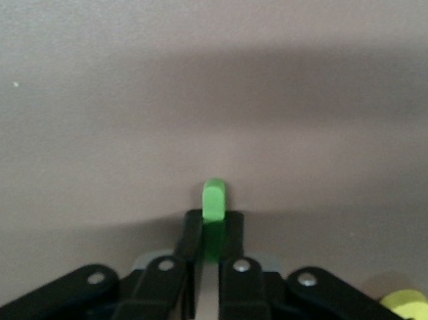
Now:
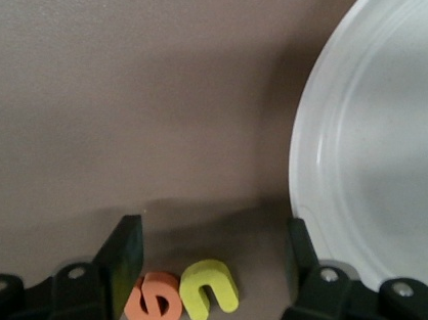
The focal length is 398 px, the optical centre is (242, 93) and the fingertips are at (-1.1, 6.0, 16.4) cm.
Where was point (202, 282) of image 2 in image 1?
[408, 314]
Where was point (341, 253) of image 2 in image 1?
out of view
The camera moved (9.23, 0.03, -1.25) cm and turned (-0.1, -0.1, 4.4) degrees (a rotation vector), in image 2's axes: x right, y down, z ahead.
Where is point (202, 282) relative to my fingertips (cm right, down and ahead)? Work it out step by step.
Match in image 1: (408, 314)
Lens distortion: small
Corrected for the turn = (408, 314) rotated by (0.1, 0.1, -4.4) degrees = (425, 300)
Disparity in x = 425 - 202 = 223 px
Pixels from centre = 425 - 242 = 183 px
Depth = (focal length * move right - pixels from centre * move ahead) / disparity = (398 * 9.23 - 183 * (-1.25)) / 223 = (3673.54 - (-228.75)) / 223 = 3902.29 / 223 = 17.5 cm
Right of the camera = (x - centre x) * depth / focal length = (202 - 242) * 17.5 / 398 = -1.8 cm
Down from the camera = (y - centre y) * depth / focal length = (282 - 93) * 17.5 / 398 = 8.3 cm
From the fingertips = (right, down, depth) - fingertips = (-1.8, 8.3, 17.5) - (-1.1, 6.0, 16.4) = (-0.7, 2.3, 1.1) cm
Would closing now pinch that exact spot? no
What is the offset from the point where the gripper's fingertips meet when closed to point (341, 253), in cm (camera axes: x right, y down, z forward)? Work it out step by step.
Match in image 1: out of view, so can't triangulate
Estimated depth: about 15.7 cm
Right of the camera = (x - centre x) * depth / focal length = (341 - 242) * 15.7 / 398 = 3.9 cm
Down from the camera = (y - centre y) * depth / focal length = (253 - 93) * 15.7 / 398 = 6.3 cm
From the fingertips = (right, down, depth) - fingertips = (3.9, 6.3, 15.7) - (-1.1, 6.0, 16.4) = (5.0, 0.3, -0.7) cm
Would closing now pinch that exact spot? no
